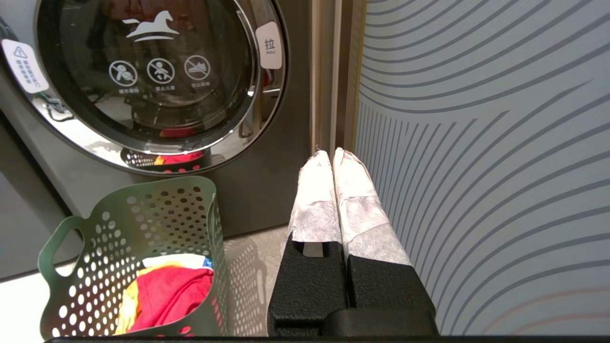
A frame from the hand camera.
Report the depth value at the clothes at x=167, y=296.
Answer: 70.0 cm
how far the laundry basket at x=157, y=214 from the clothes at x=167, y=296
Answer: 20.6 cm
Determine the additional camera distance of the laundry basket at x=157, y=214 over the surface at x=66, y=75.
Answer: 18.3 cm
Hey, which is nearer the camera, the surface at x=78, y=95 or the surface at x=504, y=298?
Answer: The surface at x=504, y=298
Between the surface at x=78, y=95 and the surface at x=250, y=168, what's the distance?
Answer: 40.8 cm
Looking at this photo, what's the depth of the surface at x=83, y=46?
Answer: 58.4 cm
From the camera's viewpoint, is the surface at x=259, y=232 closer in than the surface at x=250, y=168? (yes/no)
Answer: No
How far is the surface at x=258, y=109 from me, looking through this camera?
Answer: 73.9 cm
